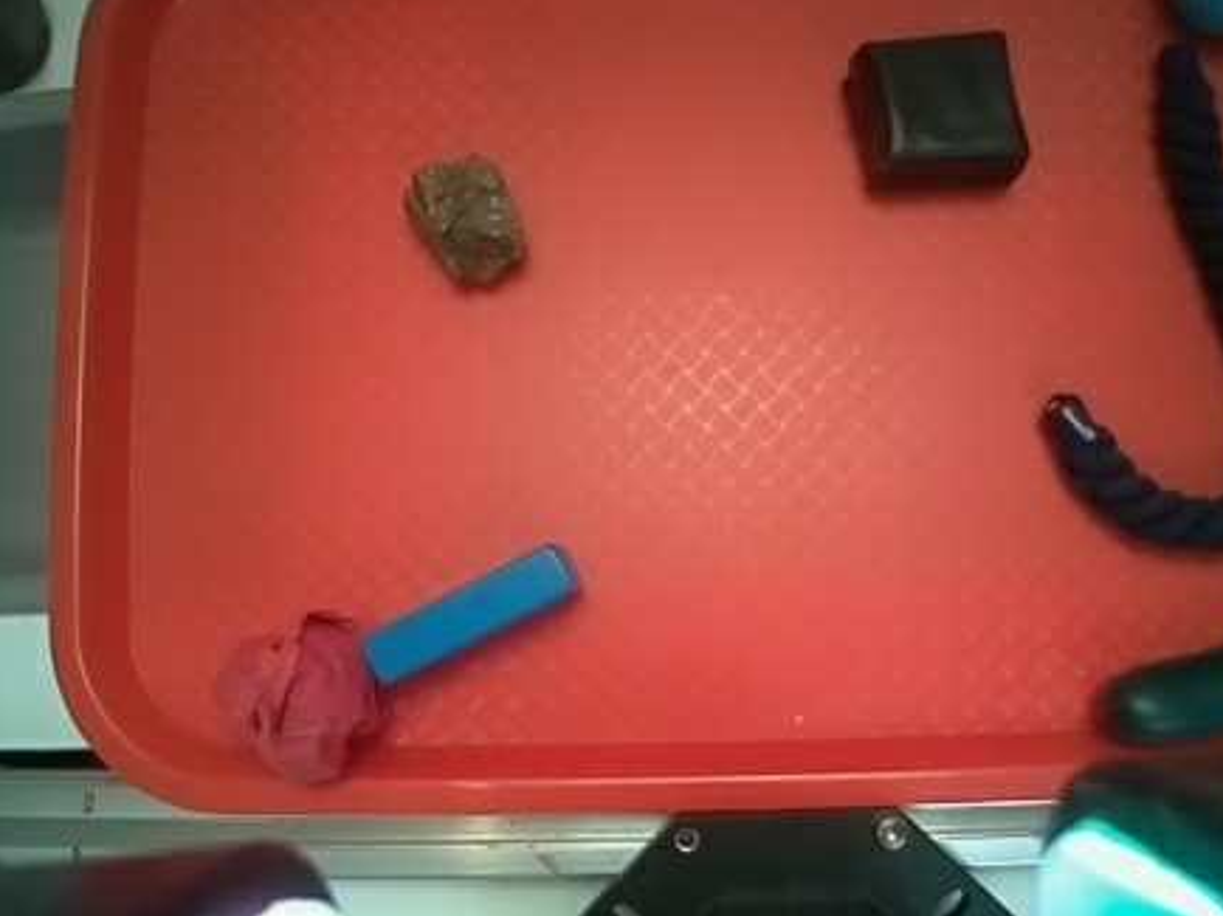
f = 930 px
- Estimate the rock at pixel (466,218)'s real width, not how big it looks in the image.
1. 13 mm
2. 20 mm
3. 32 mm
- 3
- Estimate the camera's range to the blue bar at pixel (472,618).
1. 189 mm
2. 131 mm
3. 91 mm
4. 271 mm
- 4
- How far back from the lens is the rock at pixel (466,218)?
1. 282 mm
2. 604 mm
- 1
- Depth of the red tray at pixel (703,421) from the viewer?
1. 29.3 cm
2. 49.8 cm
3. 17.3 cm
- 1
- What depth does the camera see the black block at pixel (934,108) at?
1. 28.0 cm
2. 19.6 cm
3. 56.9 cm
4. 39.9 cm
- 1
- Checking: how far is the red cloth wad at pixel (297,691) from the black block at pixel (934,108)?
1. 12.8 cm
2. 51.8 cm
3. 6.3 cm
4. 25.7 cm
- 4
